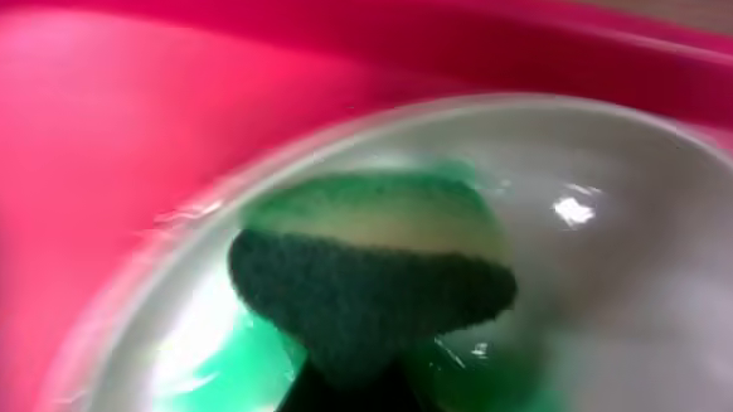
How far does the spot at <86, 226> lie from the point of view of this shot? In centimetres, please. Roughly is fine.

Approximately 9cm.

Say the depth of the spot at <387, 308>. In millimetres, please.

Maybe 85mm.

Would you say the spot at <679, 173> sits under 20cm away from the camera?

yes

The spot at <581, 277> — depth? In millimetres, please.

Around 101mm.

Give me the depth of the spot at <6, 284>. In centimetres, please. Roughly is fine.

Maybe 9cm.

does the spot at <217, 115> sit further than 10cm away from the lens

no

